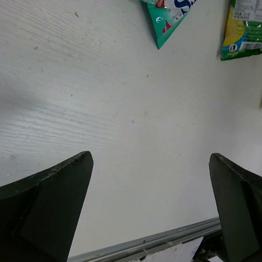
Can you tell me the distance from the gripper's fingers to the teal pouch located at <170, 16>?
about 14.7 cm

